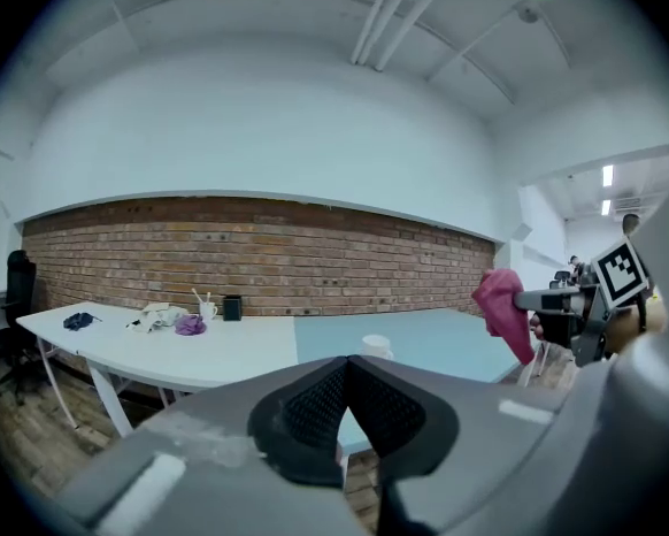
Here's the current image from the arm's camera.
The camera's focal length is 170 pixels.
<question>Is the point at [409, 368] in excess of 2 in from the lens?</question>
<answer>yes</answer>
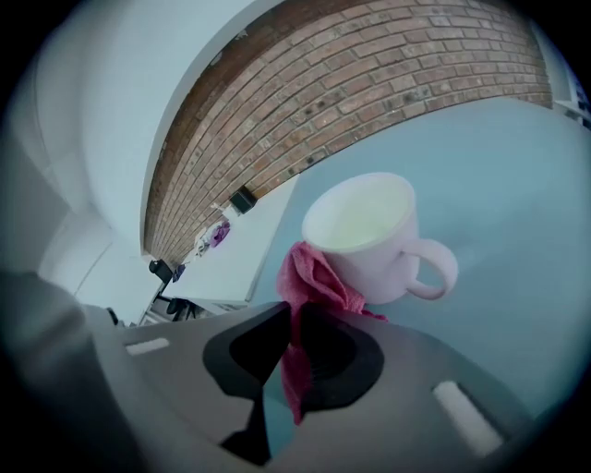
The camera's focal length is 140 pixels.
<question>Is the point at [224, 191] in excess of 76 in from the lens?</question>
<answer>no</answer>
